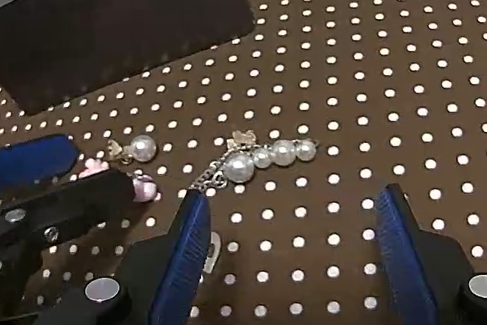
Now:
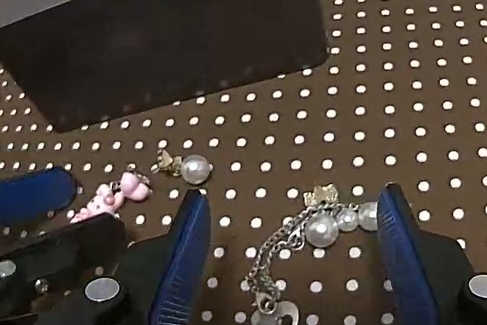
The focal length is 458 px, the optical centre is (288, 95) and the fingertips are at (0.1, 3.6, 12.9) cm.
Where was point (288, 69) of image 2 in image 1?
[219, 40]
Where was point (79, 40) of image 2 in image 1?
[40, 29]
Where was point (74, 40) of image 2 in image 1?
[35, 28]
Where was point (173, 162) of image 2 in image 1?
[121, 150]
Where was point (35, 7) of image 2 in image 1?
[0, 2]
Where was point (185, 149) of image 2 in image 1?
[133, 121]
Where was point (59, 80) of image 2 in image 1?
[26, 67]
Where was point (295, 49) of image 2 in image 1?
[222, 21]
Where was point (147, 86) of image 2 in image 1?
[101, 65]
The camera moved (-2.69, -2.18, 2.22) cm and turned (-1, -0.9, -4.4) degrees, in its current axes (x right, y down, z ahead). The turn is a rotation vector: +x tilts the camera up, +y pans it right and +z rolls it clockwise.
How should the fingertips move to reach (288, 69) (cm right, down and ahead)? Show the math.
Same point in image 1: (219, 40)
Lens distortion: small
Corrected for the turn = (219, 40) rotated by (1, 0.9, 4.4) degrees = (231, 27)
Disparity in x = 231 − 288 = -57 px
Pixels from centre = 231 − 288 = -57 px
Depth = (focal length × move right − pixels from centre × move ahead) ÷ disparity = (458 × (-2.69) − (-57) × 2.22) ÷ (-57) = (-1232.02 − (-126.54)) ÷ (-57) = -1105.48 ÷ (-57) = 19.4 cm
Right of the camera = (x − centre x) × depth ÷ focal length = (288 − 288) × 19.4 ÷ 458 = 0.0 cm
Down from the camera = (y − centre y) × depth ÷ focal length = (69 − 95) × 19.4 ÷ 458 = -1.1 cm
Offset = (right, down, depth) − fingertips = (0.0, -1.1, 19.4) − (0.1, 3.6, 12.9) = (-0.1, -4.7, 6.5) cm
Between the fingers? no
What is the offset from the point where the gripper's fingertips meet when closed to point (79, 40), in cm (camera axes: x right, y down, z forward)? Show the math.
Same point in image 1: (40, 29)
Lens distortion: too large to triangulate
Estimated depth ≈ 16.9 cm
Right of the camera ≈ -8.3 cm
Down from the camera ≈ -2.2 cm
Offset = (right, down, depth) − fingertips = (-8.3, -2.2, 16.9) − (0.1, 3.6, 12.9) = (-8.4, -5.8, 4.0) cm
Between the fingers? no
